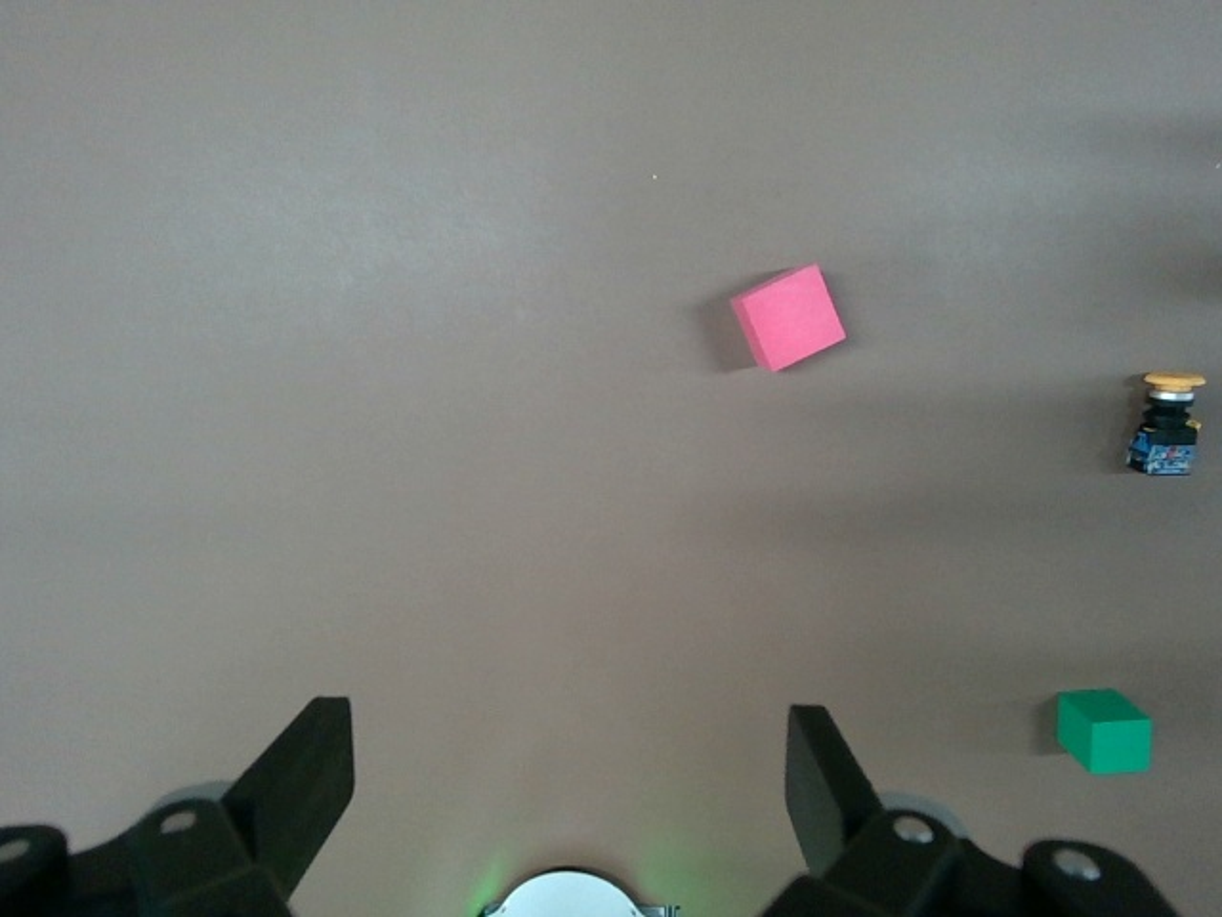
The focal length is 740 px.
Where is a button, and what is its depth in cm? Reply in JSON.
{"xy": [1165, 425], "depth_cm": 58.4}
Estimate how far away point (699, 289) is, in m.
0.593
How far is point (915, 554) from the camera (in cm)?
63.9
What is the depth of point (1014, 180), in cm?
57.0
